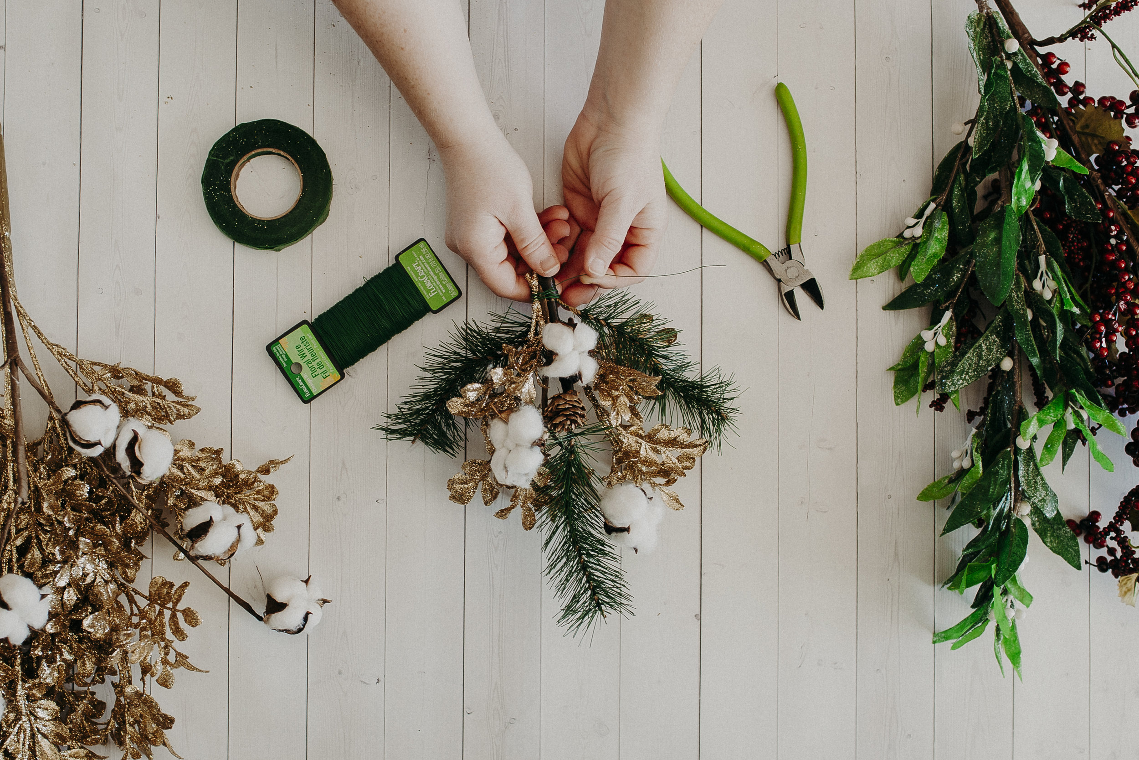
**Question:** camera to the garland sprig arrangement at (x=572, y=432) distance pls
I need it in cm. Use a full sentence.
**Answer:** The garland sprig arrangement at (x=572, y=432) is at a depth of 48.2 cm.

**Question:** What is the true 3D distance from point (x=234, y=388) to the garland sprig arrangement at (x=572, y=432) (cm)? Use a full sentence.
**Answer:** Taking depth into account, point (x=234, y=388) and the garland sprig arrangement at (x=572, y=432) are 24.3 cm apart.

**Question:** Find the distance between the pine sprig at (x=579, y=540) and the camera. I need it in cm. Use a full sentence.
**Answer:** Looking through the camera, the pine sprig at (x=579, y=540) is about 49.4 cm away.

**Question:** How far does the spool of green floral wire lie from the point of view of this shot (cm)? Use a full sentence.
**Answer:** The camera's distance to the spool of green floral wire comes out to 53.4 cm.

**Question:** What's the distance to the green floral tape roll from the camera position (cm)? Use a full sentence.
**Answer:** The range from the camera to the green floral tape roll is 53.1 cm.

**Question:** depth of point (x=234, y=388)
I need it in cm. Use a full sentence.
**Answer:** Measured from the camera, point (x=234, y=388) is 54.0 cm away.

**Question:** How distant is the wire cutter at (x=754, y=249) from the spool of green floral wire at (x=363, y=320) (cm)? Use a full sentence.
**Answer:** A straight line from the spool of green floral wire at (x=363, y=320) to the wire cutter at (x=754, y=249) would be 27.6 cm long.

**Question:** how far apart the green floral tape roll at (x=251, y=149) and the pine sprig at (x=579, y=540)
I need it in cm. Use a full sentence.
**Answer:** Going straight from the green floral tape roll at (x=251, y=149) to the pine sprig at (x=579, y=540) covers 34.4 cm.

